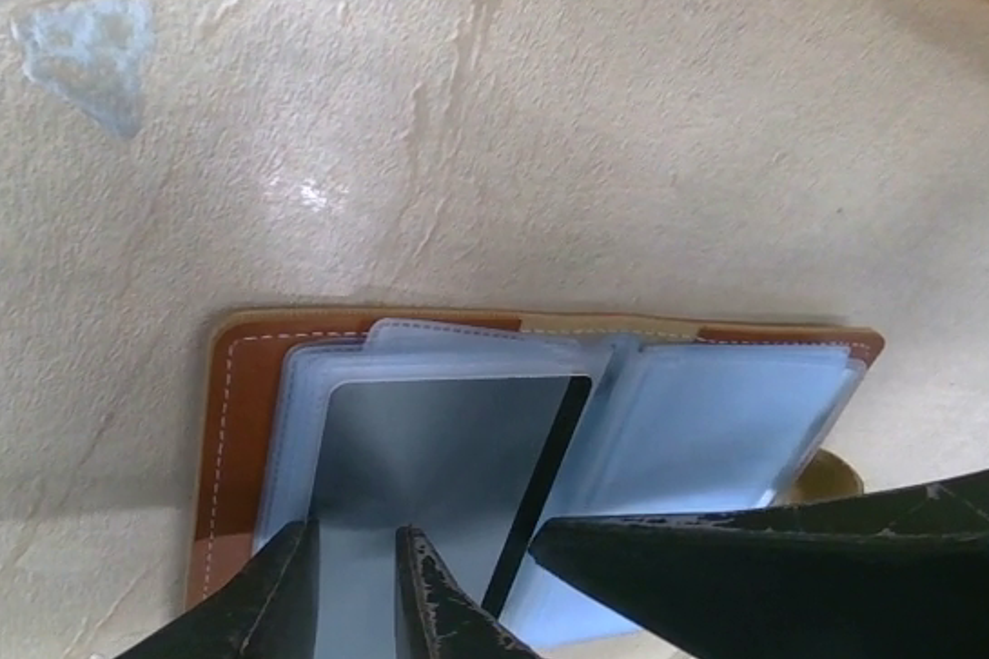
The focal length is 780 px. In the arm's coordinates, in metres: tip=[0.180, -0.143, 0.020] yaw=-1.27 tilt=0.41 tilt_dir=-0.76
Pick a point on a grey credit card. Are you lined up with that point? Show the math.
Grey credit card: pixel (440, 449)
Going straight down, the gripper lands at: (337, 502)
Offset right in the image: about 0.021 m
Offset up in the image: about 0.008 m
Image right, in the arm's axes = (cos(yaw), sin(yaw)) = (cos(-1.27), sin(-1.27)) = (0.296, -0.955)
Image up, in the arm's axes = (-sin(yaw), cos(yaw)) = (0.955, 0.296)
Move = offset right * image right + offset up * image up = 0.021 * (0.296, -0.955) + 0.008 * (0.955, 0.296) = (0.014, -0.018) m
New position = tip + move = (0.180, -0.143) + (0.014, -0.018) = (0.194, -0.161) m
Distance to move = sqrt(0.014^2 + (-0.018)^2) = 0.023 m
Lined up (within 0.02 m)? 0.023 >= 0.02, so no
